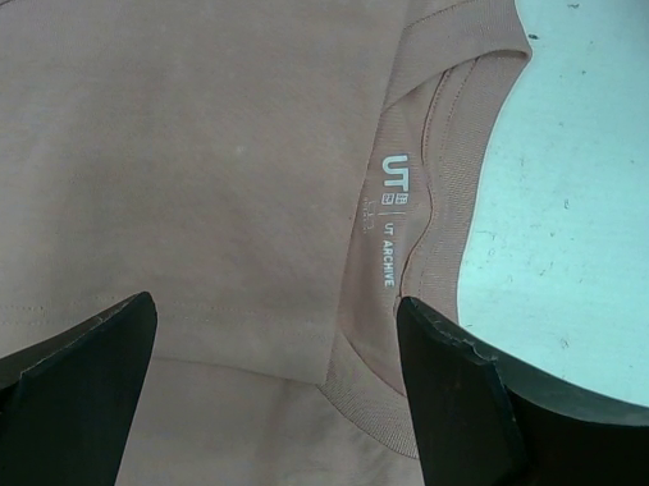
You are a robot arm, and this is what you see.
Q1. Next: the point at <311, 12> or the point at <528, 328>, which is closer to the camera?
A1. The point at <311, 12> is in front.

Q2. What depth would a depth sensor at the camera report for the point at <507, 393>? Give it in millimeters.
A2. Estimated at 81 millimetres.

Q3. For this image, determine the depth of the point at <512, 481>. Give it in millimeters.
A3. 75 millimetres, roughly.

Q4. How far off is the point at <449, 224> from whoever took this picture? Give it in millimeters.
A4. I'd say 217 millimetres.

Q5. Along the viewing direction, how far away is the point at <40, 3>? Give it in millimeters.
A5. 181 millimetres from the camera.

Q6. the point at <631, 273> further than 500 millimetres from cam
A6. no

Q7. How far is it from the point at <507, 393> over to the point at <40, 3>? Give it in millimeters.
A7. ~202 millimetres

